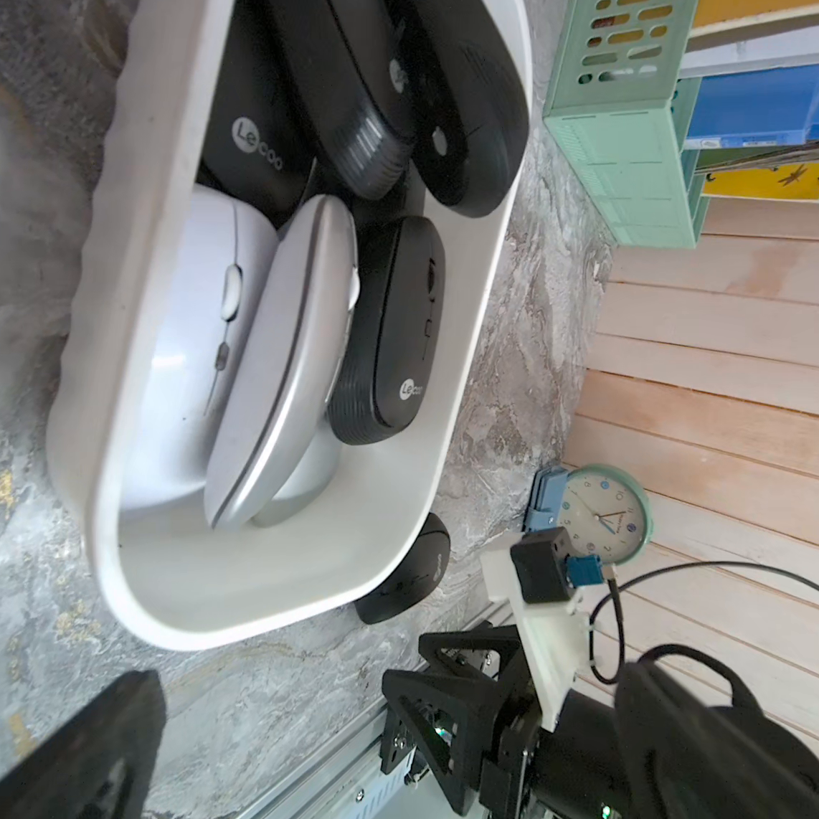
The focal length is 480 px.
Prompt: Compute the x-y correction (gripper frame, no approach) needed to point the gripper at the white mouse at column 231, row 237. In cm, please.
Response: 4.5 left; 6.7 up

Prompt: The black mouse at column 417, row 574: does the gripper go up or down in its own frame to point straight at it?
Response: down

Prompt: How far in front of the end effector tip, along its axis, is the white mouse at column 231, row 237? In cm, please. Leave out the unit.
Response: 8.3

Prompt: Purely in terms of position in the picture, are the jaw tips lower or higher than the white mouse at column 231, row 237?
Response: lower

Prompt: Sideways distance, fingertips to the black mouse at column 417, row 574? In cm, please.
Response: 2.0 right

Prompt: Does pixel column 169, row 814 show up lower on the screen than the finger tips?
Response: yes

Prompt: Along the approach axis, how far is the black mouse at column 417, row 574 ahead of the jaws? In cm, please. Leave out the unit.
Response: 18.4

